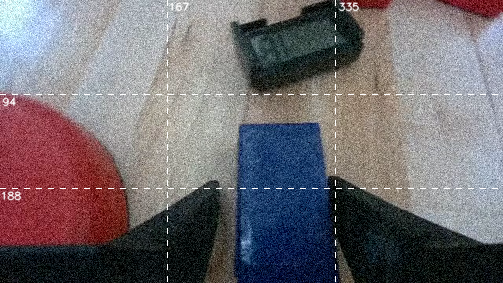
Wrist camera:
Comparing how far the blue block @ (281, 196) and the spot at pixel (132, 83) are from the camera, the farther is the spot at pixel (132, 83).
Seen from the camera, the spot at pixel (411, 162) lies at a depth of one hundred three millimetres.
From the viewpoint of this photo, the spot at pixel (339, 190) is ninety-four millimetres away.
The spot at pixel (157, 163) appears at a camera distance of one hundred seven millimetres.
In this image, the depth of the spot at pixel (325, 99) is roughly one hundred fifteen millimetres.
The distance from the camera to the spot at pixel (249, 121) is one hundred thirteen millimetres.
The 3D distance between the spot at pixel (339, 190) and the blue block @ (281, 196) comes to twenty-five millimetres.
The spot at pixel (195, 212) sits seventy-four millimetres from the camera.
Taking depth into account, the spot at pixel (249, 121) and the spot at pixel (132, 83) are sixty-one millimetres apart.
